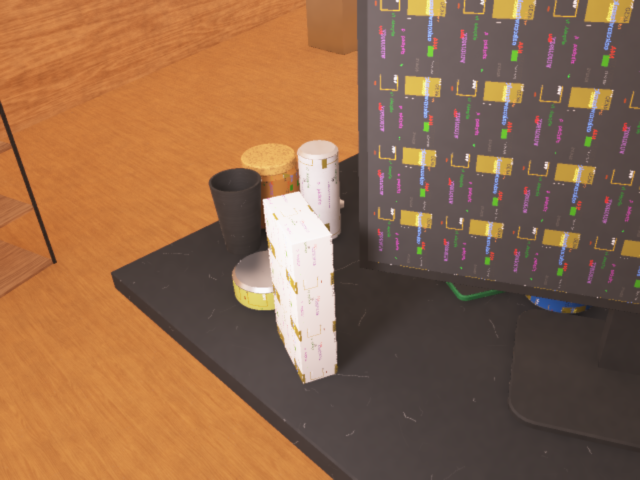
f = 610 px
| the box @ (302, 284)–the cup @ (238, 208) distance | 9.8 inches |
| the box @ (302, 284) z distance from camera | 22.1 inches |
| farther from viewpoint the cup @ (238, 208) vs the spot at (47, 421) | The spot at (47, 421) |
| distance camera to the spot at (393, 149) | 21.7 inches |
| which farther the can @ (321, 182) or the spot at (212, 375) | The spot at (212, 375) |
| more distant: the spot at (535, 280) or the spot at (189, 210) | The spot at (189, 210) |
